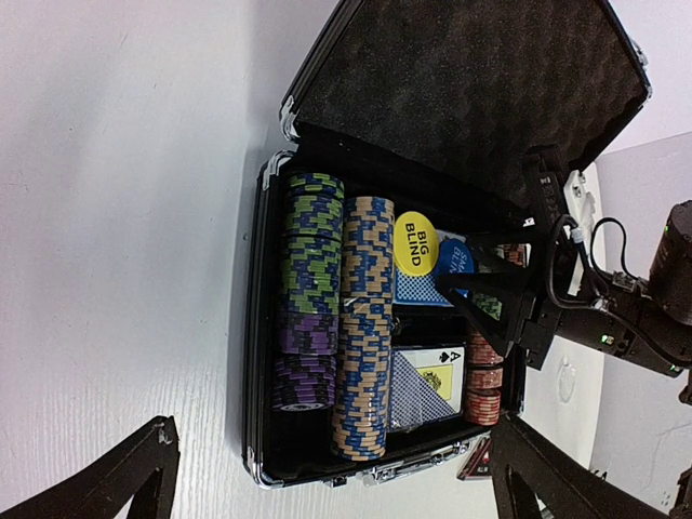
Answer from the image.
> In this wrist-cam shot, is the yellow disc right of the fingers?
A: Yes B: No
A
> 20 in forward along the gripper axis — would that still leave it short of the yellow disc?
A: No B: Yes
A
